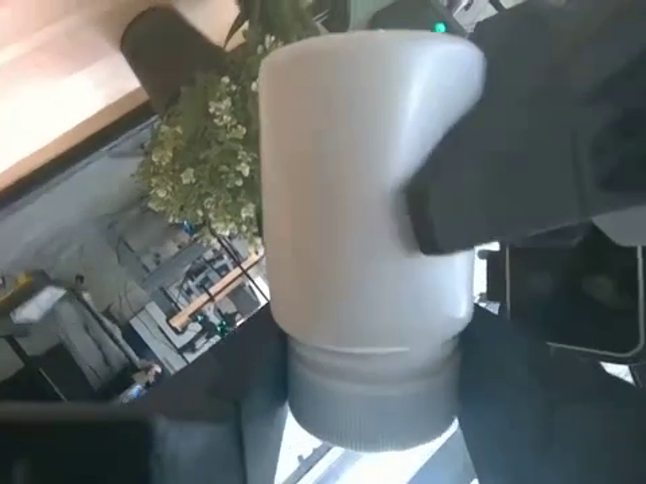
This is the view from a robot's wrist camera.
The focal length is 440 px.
[request] Give me the range from the camera to pixel x=88, y=143. Measure in mm.
[reply] Approximately 452mm
[request] Give me the range from the camera to pixel x=501, y=342. Measure in mm.
[reply] Approximately 77mm
[request] Give me the range from the camera to pixel x=242, y=434. Measure in mm.
[reply] Approximately 73mm
[request] Give me the range from the camera to pixel x=159, y=20. Measure in mm.
[reply] Approximately 359mm
[request] Give me the range from the camera to pixel x=104, y=62. Measure in mm.
[reply] Approximately 378mm
[request] Give me the range from the camera to pixel x=405, y=369. Measure in mm.
[reply] Approximately 81mm
[request] What's the z-distance of pixel x=592, y=386 from the camera? Measure in mm.
[reply] Approximately 61mm
[request] Could you tell me how far apart pixel x=242, y=434 and pixel x=501, y=342 really are? Measure in mm.
[reply] Approximately 47mm
